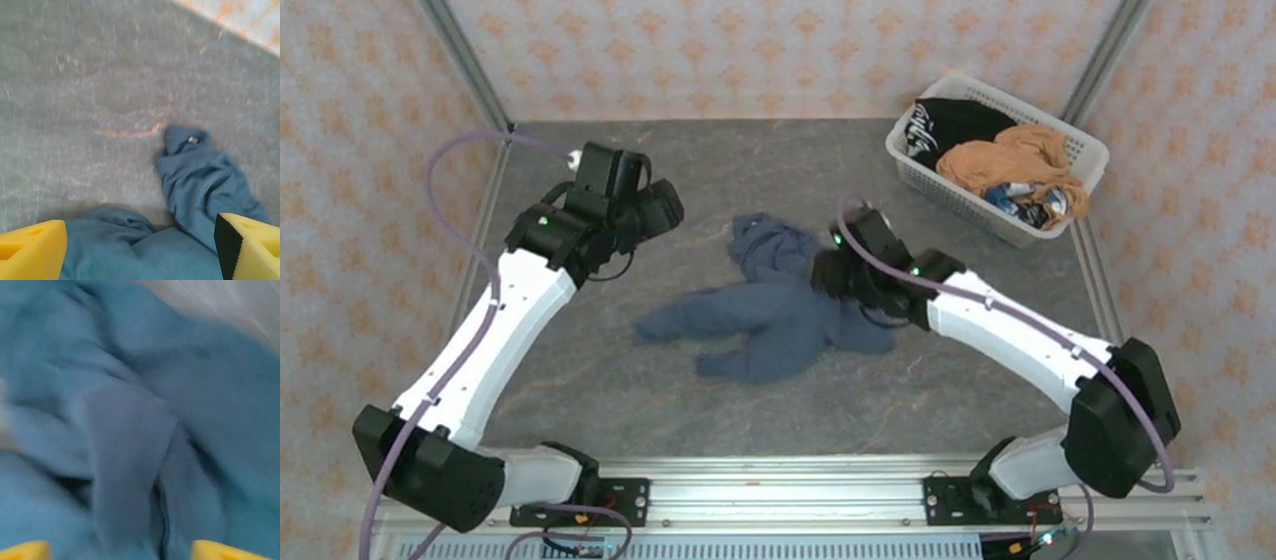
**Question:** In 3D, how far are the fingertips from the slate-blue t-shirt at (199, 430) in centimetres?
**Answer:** 14.4 centimeters

